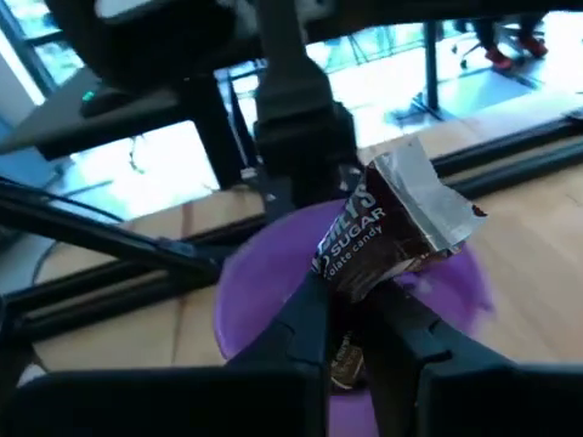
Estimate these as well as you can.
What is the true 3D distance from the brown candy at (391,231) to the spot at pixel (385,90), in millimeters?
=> The distance is about 2873 mm.
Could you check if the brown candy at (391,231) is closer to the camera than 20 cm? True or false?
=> true
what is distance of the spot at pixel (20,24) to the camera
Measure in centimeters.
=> Roughly 254.4 cm.
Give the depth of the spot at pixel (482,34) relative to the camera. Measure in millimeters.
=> Approximately 2796 mm.
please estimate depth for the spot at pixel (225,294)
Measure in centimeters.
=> The camera is 23.2 cm from the spot at pixel (225,294).
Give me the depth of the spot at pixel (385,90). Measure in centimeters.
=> 273.7 cm, roughly.
